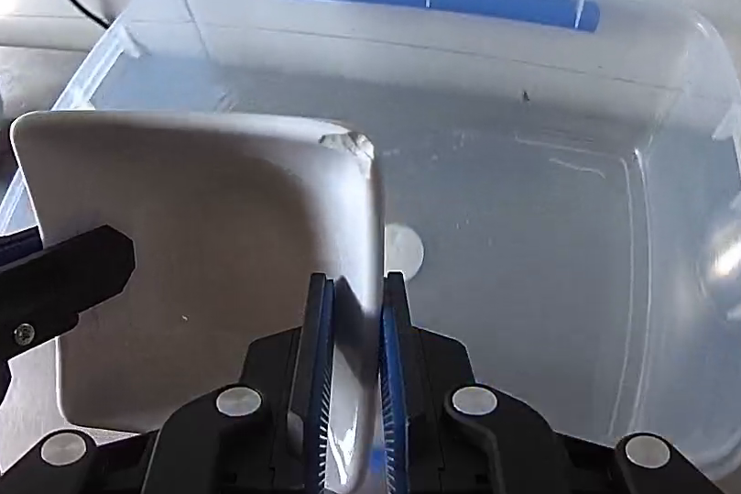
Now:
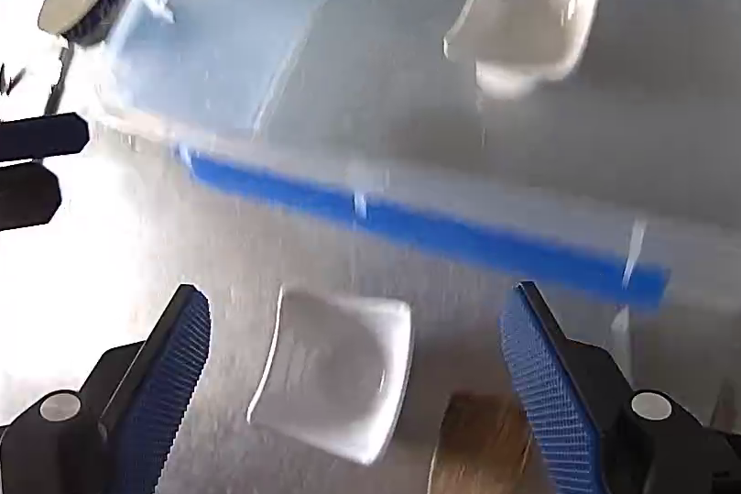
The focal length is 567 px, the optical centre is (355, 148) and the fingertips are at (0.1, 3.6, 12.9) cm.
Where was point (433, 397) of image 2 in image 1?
out of view
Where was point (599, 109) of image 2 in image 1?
[468, 293]
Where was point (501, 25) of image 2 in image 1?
[374, 204]
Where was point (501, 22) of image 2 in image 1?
[374, 201]
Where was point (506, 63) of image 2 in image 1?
[378, 241]
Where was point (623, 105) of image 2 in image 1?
[490, 289]
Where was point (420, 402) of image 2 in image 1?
out of view
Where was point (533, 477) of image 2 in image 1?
out of view
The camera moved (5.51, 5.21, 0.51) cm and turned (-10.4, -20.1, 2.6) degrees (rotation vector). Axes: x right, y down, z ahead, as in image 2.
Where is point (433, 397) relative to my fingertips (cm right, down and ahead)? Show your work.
In image 1: out of view, so can't triangulate
Depth by eye ≈ 28.3 cm
Right of the camera ≈ 4.2 cm
Down from the camera ≈ 13.4 cm
Offset = (right, down, depth) - fingertips = (4.2, 13.4, 28.3) - (0.1, 3.6, 12.9) = (4.1, 9.8, 15.4) cm
If I closed now, would that point be between the fingertips? no
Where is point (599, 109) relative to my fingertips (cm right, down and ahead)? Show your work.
In image 1: (468, 293)
Lens distortion: too large to triangulate
Depth by eye ≈ 31.9 cm
Right of the camera ≈ 14.7 cm
Down from the camera ≈ -2.4 cm
Offset = (right, down, depth) - fingertips = (14.7, -2.4, 31.9) - (0.1, 3.6, 12.9) = (14.6, -6.0, 19.0) cm
If I closed now, would that point be between the fingertips? no
